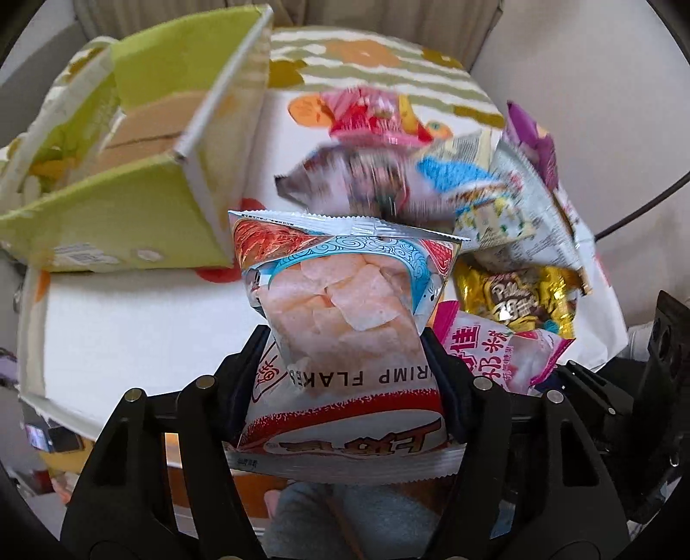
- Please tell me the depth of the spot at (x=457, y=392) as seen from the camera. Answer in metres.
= 0.072
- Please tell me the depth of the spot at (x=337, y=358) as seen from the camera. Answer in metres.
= 0.078
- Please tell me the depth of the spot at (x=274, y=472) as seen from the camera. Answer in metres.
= 0.073
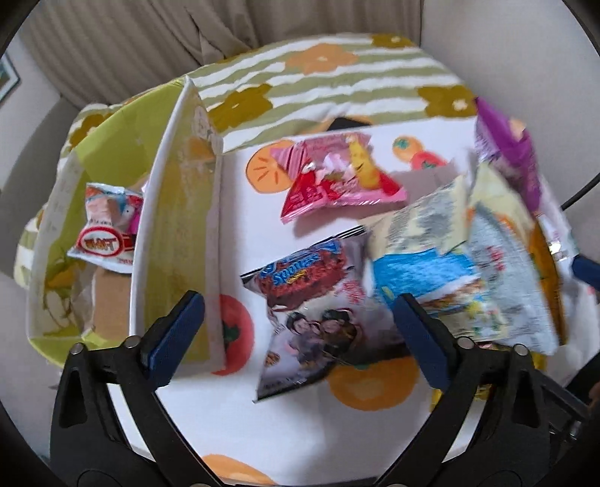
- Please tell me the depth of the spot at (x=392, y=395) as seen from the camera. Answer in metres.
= 0.168
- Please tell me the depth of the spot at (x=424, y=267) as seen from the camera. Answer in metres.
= 0.138
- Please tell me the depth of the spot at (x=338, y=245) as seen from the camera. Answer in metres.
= 0.178
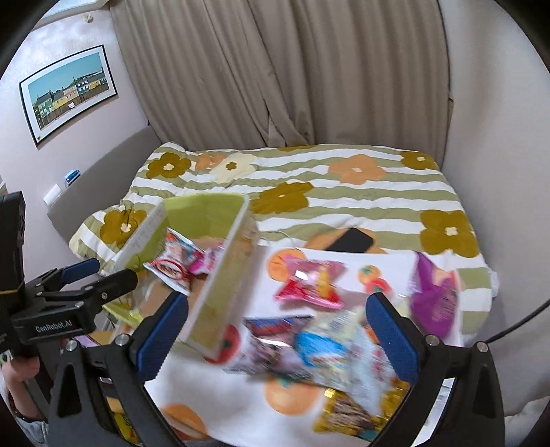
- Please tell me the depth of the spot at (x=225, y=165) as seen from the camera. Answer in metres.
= 1.187
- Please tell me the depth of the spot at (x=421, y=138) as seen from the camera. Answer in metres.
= 1.036
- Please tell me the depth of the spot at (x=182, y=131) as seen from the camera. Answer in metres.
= 1.398
